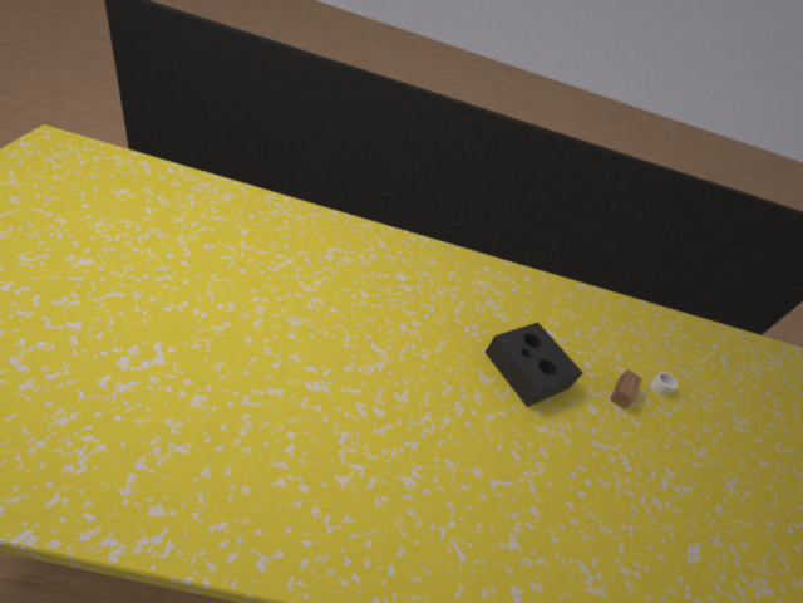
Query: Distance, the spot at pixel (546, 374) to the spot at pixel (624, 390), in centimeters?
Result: 13.6 centimeters
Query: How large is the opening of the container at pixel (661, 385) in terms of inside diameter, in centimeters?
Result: 2.7 centimeters
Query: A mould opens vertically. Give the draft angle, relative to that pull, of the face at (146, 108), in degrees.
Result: 0 deg
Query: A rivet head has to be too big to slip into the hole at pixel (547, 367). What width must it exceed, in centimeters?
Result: 2.9 centimeters
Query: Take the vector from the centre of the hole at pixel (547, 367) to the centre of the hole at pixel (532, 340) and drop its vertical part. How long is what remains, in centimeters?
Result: 4.9 centimeters
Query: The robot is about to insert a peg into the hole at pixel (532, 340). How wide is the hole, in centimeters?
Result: 2.8 centimeters
